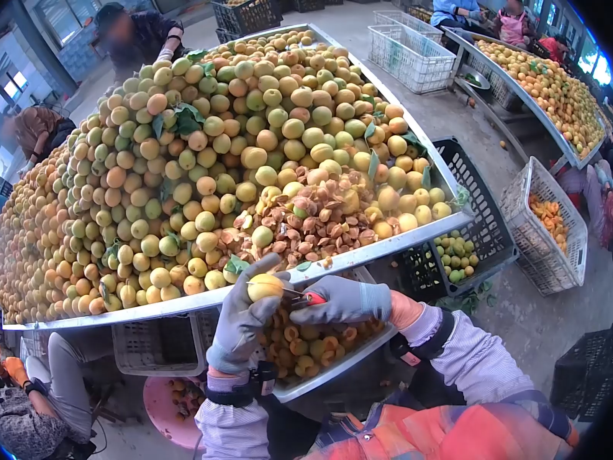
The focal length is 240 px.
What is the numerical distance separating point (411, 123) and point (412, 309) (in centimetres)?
41.5

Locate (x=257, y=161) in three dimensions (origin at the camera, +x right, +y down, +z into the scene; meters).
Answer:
(-0.089, -0.125, 0.413)

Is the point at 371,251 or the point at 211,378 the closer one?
the point at 211,378

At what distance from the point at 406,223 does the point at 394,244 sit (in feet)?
0.189

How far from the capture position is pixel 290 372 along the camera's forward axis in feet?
1.767

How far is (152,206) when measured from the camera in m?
0.410

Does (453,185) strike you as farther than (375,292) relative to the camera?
Yes

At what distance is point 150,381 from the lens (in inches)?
22.95

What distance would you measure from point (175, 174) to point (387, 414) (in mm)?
599

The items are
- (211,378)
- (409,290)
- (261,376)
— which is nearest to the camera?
(211,378)

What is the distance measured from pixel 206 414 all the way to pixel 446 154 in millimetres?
984

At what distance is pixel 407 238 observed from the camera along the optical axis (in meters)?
0.372

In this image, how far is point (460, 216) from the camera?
0.381m

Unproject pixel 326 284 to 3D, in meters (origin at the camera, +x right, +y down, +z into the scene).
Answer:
(0.027, 0.071, 0.306)

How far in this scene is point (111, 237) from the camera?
0.379 metres

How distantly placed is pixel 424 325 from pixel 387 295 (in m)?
0.069

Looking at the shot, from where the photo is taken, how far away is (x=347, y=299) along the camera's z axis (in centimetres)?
28.5

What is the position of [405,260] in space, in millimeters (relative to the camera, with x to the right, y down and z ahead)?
(354, 106, 782)

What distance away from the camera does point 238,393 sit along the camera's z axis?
242 millimetres

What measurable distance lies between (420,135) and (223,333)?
534 millimetres

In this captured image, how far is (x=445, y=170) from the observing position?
420mm

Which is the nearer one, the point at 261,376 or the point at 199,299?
the point at 261,376

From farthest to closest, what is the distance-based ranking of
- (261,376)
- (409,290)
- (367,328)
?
(409,290), (367,328), (261,376)
